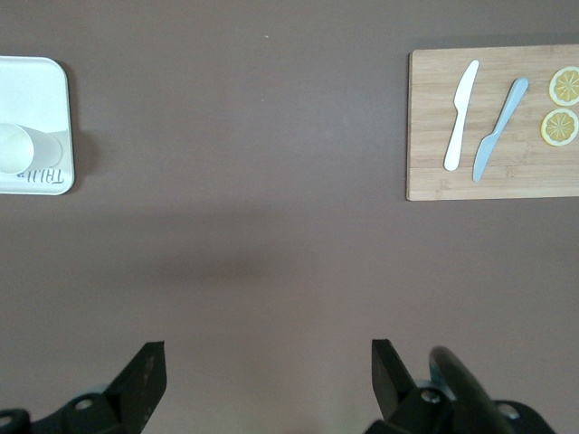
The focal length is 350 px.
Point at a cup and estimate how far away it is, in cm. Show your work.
Position in the image: (17, 146)
Opposite edges: (31, 128), (31, 169)
Size in the image = 169 - 128 = 41 px
Physical size: about 6.6 cm
Distance from the camera = focal length * physical size / size in the image = 350 * 6.6 / 41 = 56.3 cm
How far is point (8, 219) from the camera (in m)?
0.608
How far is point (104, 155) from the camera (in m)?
0.589
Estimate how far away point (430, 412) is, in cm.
9.7
